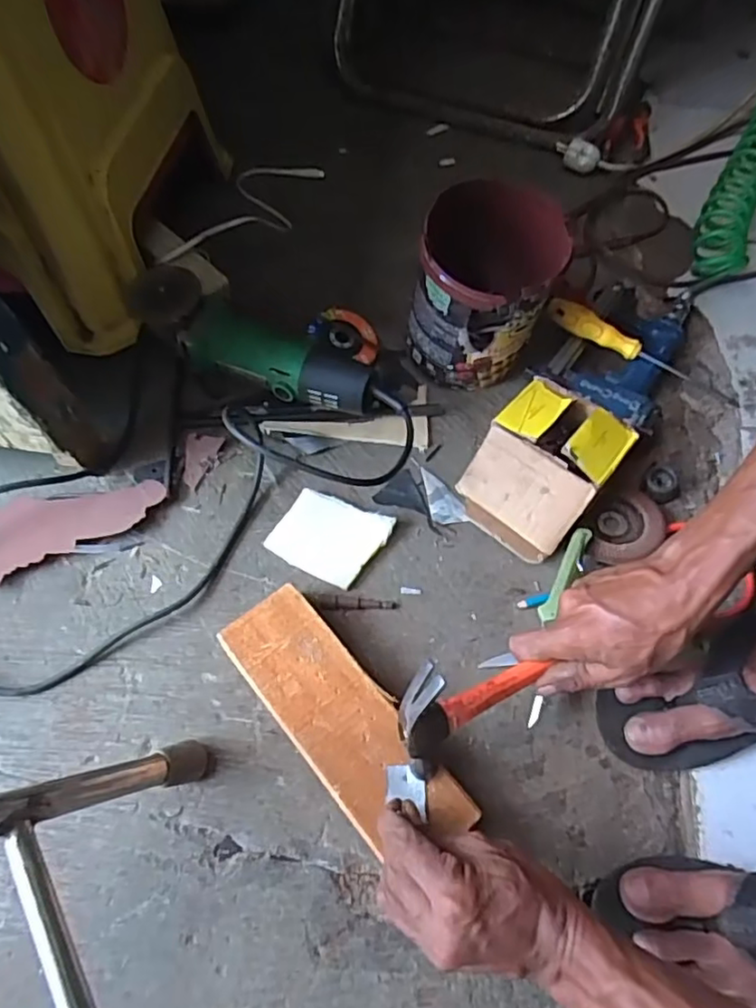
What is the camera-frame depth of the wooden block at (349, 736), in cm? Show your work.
Opposite edges: (269, 595), (457, 832)
Real span parallel to the image plane ≈ 24.6 cm
Span in the image = √((457 − 269)² + (832 − 595)²) = 303 px
Focal length ≈ 630 px
Depth = focal length × real span / span in the image = 630 × 24.6 / 303 = 51.1 cm
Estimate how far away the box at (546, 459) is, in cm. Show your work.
Opposite edges: (587, 400), (487, 534)
Real span parallel to the image plane ≈ 16.2 cm
Span in the image = √((587 − 487)² + (534 − 400)²) = 167 px
Depth = focal length × real span / span in the image = 630 × 16.2 / 167 = 61.1 cm
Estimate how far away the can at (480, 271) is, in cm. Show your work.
Opposite edges: (485, 179), (485, 388)
Real span parallel to the image plane ≈ 21.6 cm
Span in the image = 388 − 179 = 209 px
Depth = focal length × real span / span in the image = 630 × 21.6 / 209 = 65.1 cm
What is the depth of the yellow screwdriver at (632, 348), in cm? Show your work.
Opposite edges: (548, 308), (737, 403)
Real span parallel to the image plane ≈ 22.9 cm
Span in the image = √((737 − 548)² + (403 − 308)²) = 212 px
Depth = focal length × real span / span in the image = 630 × 22.9 / 212 = 68.1 cm
